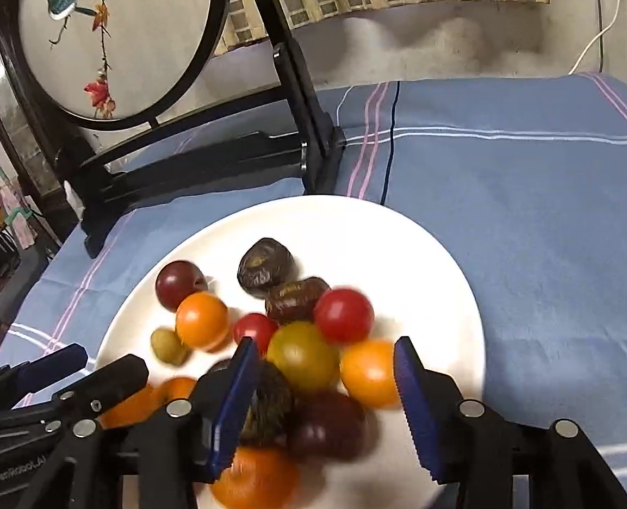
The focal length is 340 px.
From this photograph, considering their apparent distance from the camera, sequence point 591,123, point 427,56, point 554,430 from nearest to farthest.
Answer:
point 554,430
point 591,123
point 427,56

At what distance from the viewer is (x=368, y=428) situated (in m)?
0.153

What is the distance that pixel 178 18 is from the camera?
23.3cm

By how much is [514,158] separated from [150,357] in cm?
36.2

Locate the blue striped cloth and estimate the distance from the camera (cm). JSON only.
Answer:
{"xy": [597, 237], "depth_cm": 18.1}

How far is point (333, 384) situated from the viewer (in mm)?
158

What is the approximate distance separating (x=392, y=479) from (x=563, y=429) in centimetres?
9.1

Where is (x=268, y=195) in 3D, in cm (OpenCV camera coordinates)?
(-4.8, -6.2, 34.7)

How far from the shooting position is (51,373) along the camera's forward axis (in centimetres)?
16.2

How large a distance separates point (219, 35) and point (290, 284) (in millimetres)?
239

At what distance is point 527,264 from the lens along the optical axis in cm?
19.3

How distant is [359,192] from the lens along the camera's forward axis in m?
0.305

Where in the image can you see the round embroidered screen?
[116, 6]

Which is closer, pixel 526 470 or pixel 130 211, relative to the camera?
pixel 526 470

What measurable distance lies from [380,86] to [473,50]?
0.529 m

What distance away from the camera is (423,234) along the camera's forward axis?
19.5 cm

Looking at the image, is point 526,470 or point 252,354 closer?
point 526,470

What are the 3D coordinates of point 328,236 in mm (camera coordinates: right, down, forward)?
(11, -13, 243)

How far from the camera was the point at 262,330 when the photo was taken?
7.52 inches
